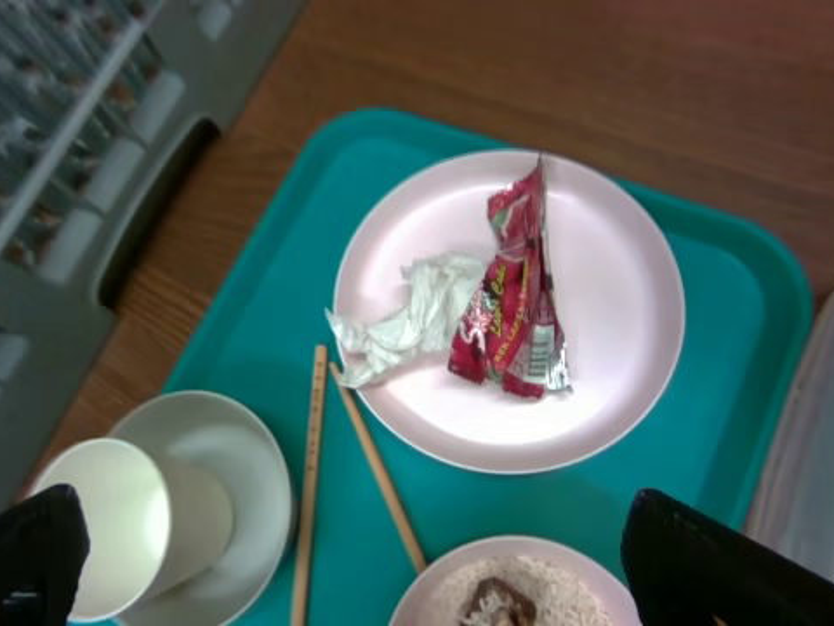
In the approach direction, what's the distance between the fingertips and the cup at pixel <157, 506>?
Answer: ~4.6 in
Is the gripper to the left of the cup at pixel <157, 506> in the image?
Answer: no
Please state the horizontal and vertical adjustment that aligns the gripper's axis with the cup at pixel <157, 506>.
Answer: left by 3.4 in, down by 4.3 in
